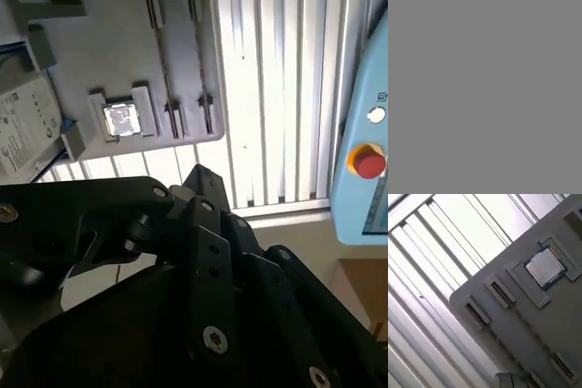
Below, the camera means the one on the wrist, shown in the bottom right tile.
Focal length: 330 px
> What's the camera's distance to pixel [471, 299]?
Roughly 35.2 cm from the viewpoint.
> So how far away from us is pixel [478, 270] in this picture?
Around 37.3 cm.
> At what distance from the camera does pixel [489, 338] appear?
Maybe 36.8 cm.
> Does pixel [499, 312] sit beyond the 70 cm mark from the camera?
No.
